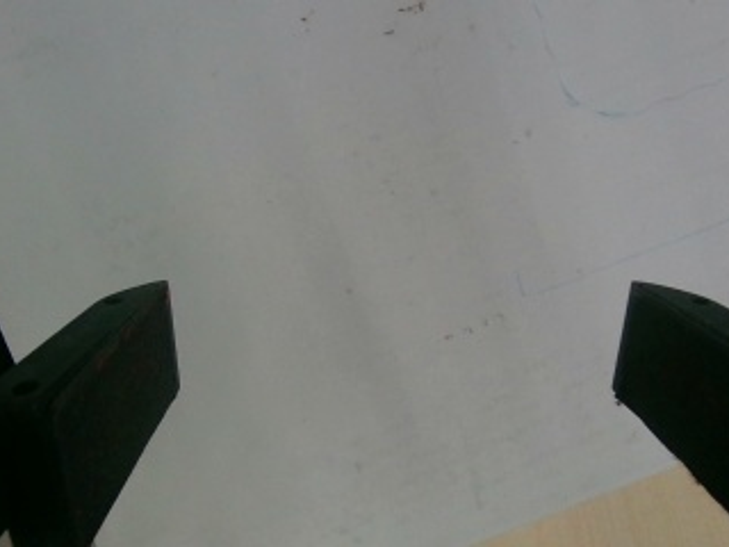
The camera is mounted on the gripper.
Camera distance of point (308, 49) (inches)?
9.3 inches.
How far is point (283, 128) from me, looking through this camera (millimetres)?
239 millimetres.
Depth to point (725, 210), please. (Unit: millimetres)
272 millimetres.
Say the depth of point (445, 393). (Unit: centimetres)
26.1 centimetres.
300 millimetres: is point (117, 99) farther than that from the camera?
No.
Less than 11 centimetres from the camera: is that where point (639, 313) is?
Yes.
